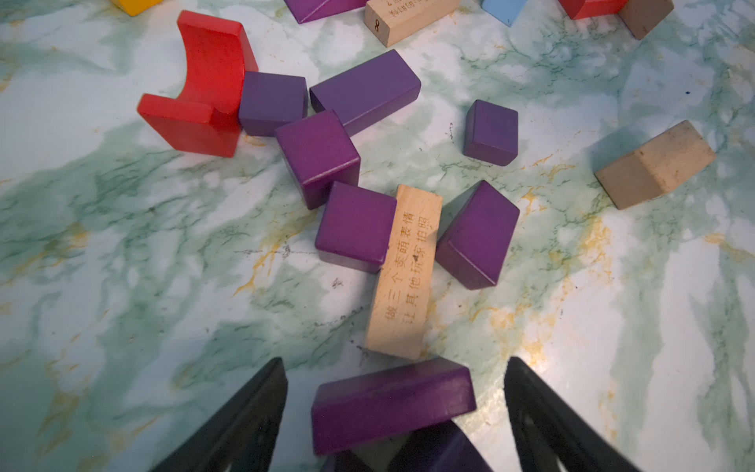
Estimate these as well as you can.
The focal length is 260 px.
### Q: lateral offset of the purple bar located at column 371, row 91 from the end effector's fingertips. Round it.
left 1 centimeter

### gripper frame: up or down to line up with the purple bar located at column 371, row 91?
up

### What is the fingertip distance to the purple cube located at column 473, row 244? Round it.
7 centimeters

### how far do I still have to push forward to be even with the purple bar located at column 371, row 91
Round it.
11 centimeters

